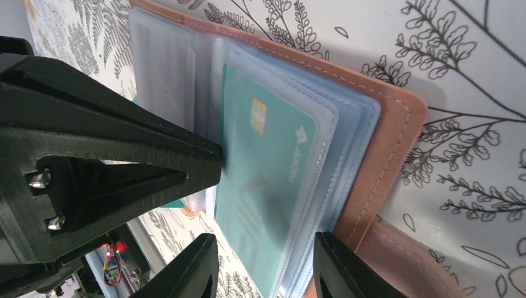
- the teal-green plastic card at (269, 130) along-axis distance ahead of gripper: 1.2 cm
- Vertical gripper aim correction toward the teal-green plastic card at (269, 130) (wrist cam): up
